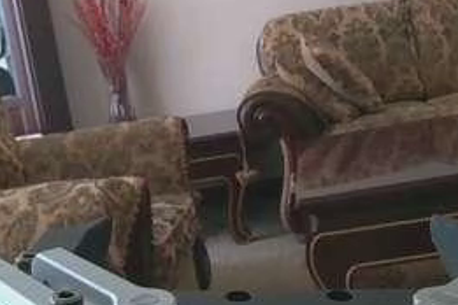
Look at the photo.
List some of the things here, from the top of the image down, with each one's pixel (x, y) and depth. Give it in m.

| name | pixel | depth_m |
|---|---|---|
| floral cushion | [374, 37] | 3.369 |
| floral cushion | [344, 79] | 2.942 |
| glass vase | [120, 107] | 3.601 |
| wooden side table | [216, 153] | 2.969 |

